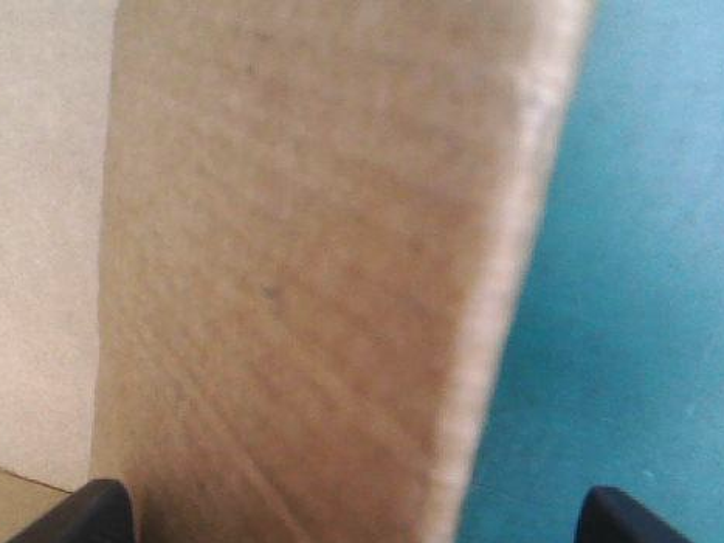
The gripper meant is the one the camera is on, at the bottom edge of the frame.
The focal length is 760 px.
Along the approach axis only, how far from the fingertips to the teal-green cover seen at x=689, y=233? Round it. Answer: Something like 2 in.
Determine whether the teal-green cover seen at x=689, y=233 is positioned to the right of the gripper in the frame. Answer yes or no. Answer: Yes
